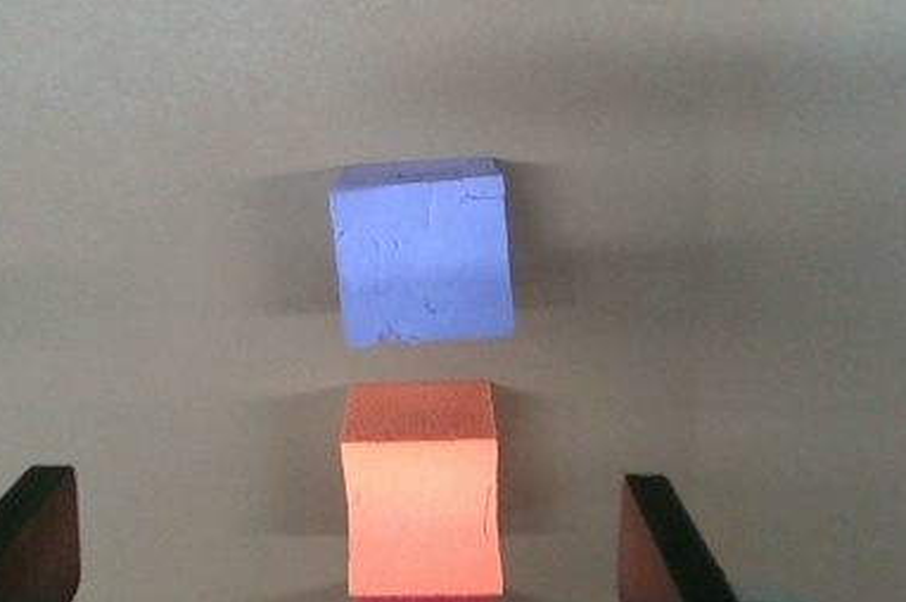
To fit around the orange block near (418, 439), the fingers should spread 2.2in.
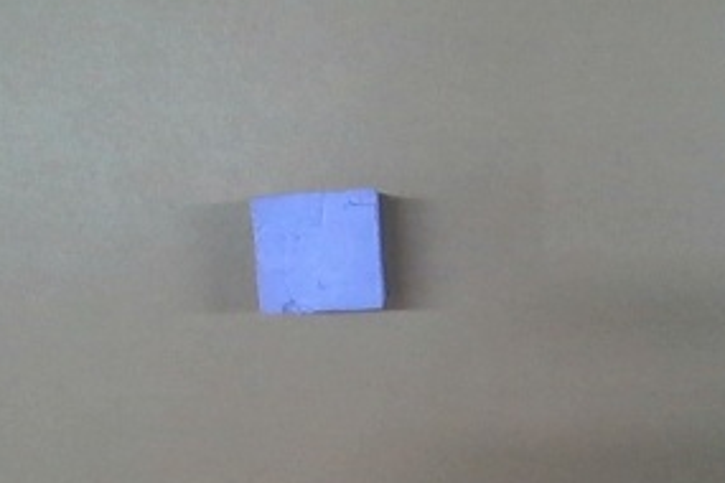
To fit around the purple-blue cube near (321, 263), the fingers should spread 2.4in.
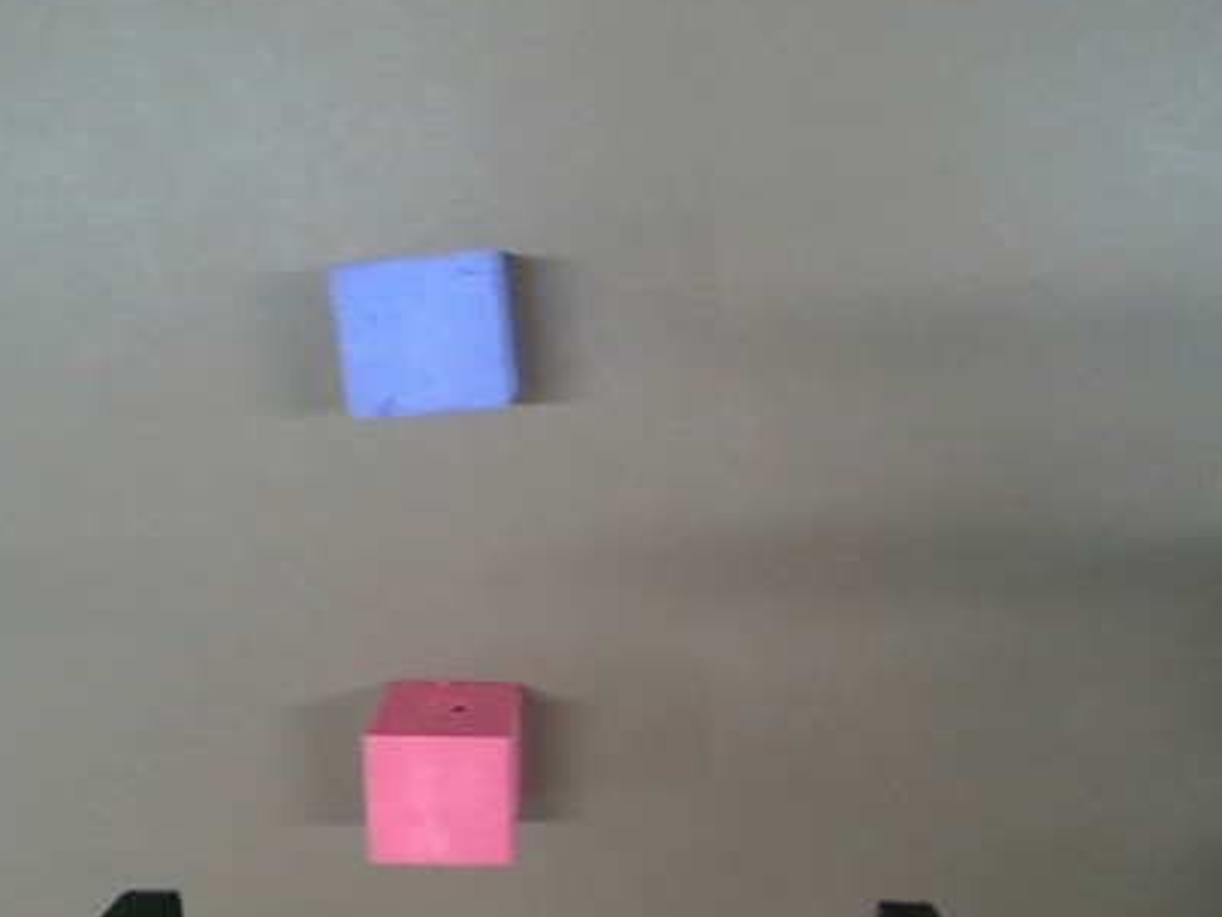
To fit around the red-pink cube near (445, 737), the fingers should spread 2.5in.
